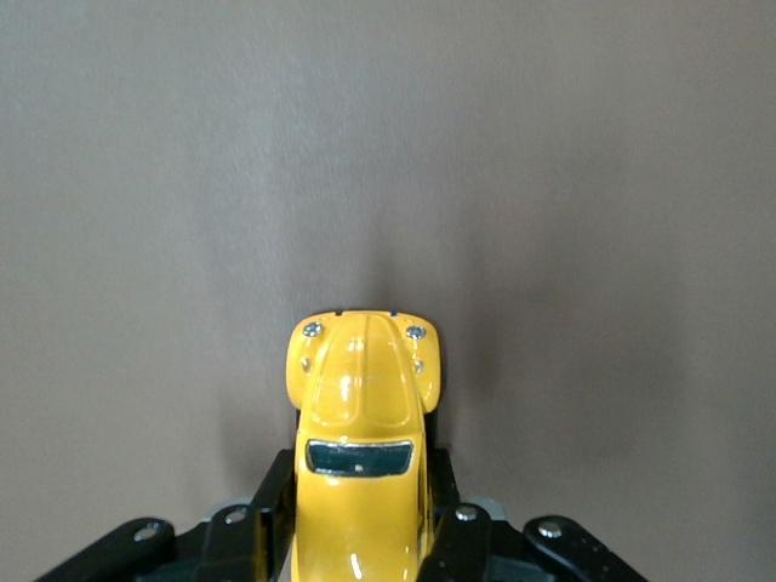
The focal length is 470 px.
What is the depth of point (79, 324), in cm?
15.5
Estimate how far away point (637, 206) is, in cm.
14.8
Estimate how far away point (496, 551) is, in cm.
10.8
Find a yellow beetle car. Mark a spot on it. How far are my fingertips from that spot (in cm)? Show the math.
Where the fingertips would meet: pixel (362, 473), depth ≈ 16.4 cm
Yellow beetle car: pixel (361, 369), depth ≈ 12.9 cm
Ahead = object depth - fingertip depth = 12.9 - 16.4 = -3.5 cm
Right of the fingertips ≈ 0.2 cm
Down from the fingertips ≈ -4.2 cm
Straight-line distance = sqrt(ahead^2 + right^2 + down^2) = sqrt((-3.5)^2 + 0.2^2 + (-4.2)^2) = 5.5 cm
